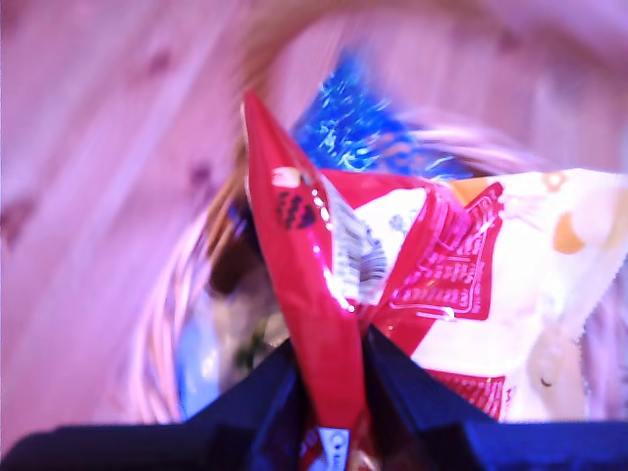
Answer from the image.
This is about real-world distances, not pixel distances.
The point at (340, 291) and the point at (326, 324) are 0.008m apart.
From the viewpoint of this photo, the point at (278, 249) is 0.101m away.
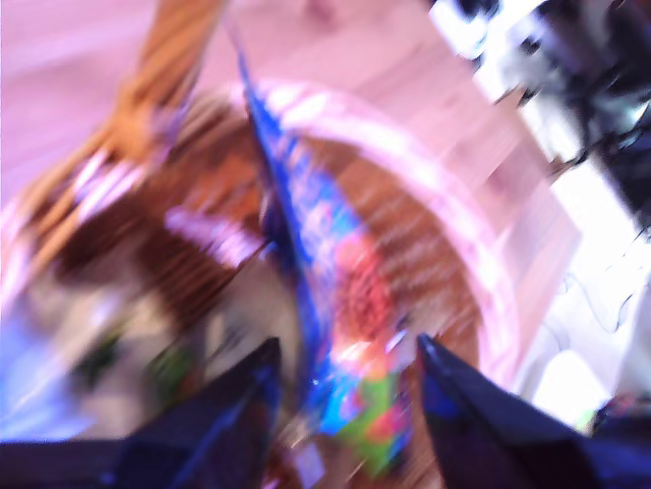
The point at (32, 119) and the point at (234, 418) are 0.226m apart.
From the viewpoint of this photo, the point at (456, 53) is 0.510m away.
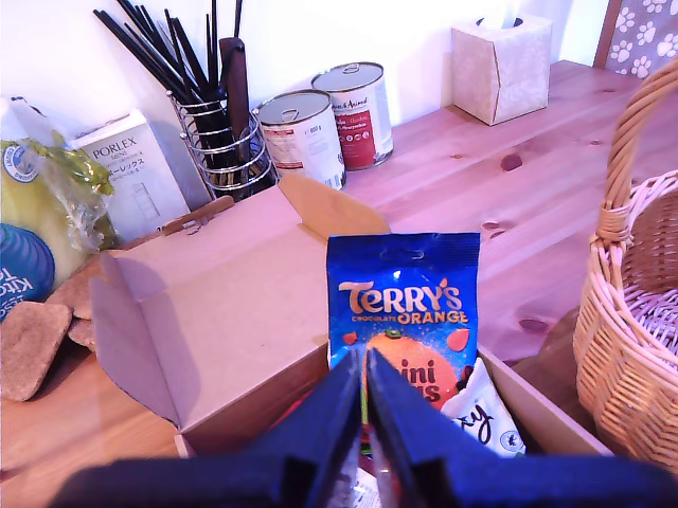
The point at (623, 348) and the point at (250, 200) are 0.403m apart.
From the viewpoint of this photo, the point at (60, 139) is 0.520m away.
